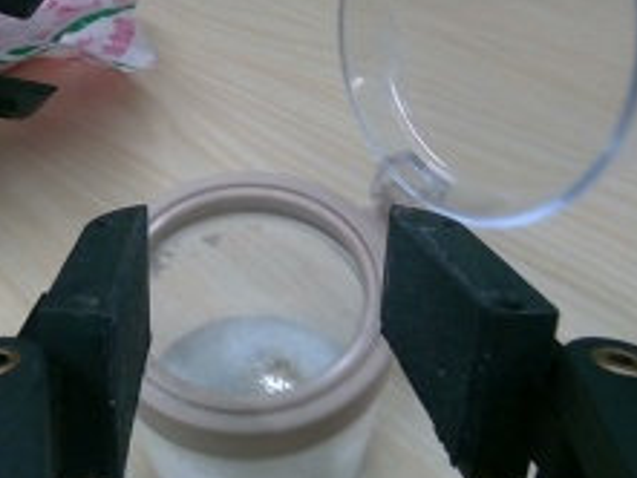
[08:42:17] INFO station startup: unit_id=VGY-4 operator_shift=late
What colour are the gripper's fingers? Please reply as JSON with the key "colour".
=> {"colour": "black"}
Give me the depth of the spot at column 27, row 295.
=> 26.0cm
Give me the depth of the jar at column 255, row 462.
=> 14.8cm
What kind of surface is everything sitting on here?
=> A pale wood-grain surface
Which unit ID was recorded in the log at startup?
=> VGY-4
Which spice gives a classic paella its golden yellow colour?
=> Saffron
In this photo, does the spot at column 384, row 110 lie less than 9cm from the point the shot was taken from?
=> no
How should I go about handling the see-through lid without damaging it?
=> Move it gently about its hinge and don't force it, so the joint doesn't snap.
